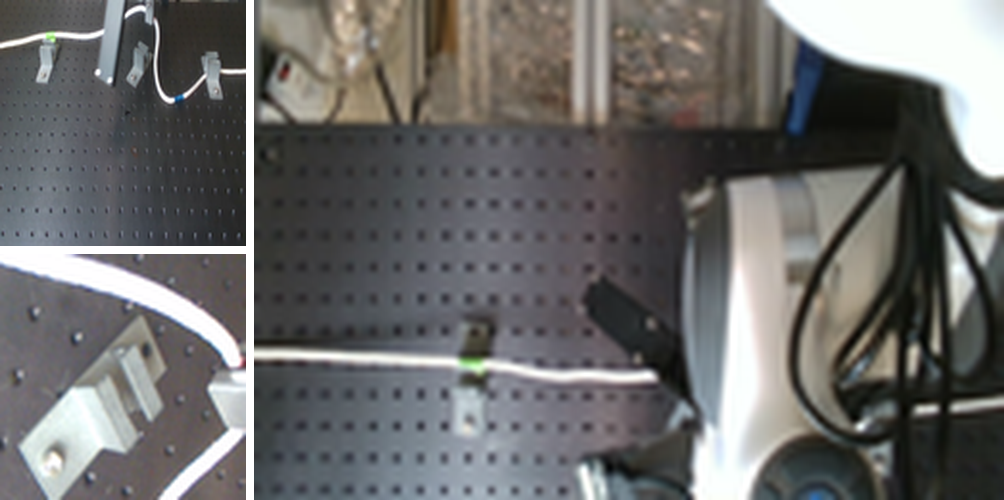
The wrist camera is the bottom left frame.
[request] What is the distance between the spot at <22, 371> and the clip at <97, 412>, measured point to point in centimeters?
[reply] 3.9cm
[request] Which is closest to the camera between the spot at <158, 341> and the spot at <76, 330>?
[reply] the spot at <76, 330>
[request] I'm trying to figure out if the spot at <179, 368> or the clip at <97, 412> is closer to the camera. Which?
[reply] the clip at <97, 412>
[request] Can you tell how far the spot at <39, 484> is from the camera in centimeters?
[reply] 17.2cm
[request] How far into the scene is the spot at <182, 358>, counting from the camera in centimeters?
[reply] 22.4cm
[request] Give the depth of the spot at <18, 409> relative to the camera. [centimeters]
[reply] 16.8cm
[request] How far off is the spot at <22, 371> from whoever took this picture in centimeters?
[reply] 16.9cm
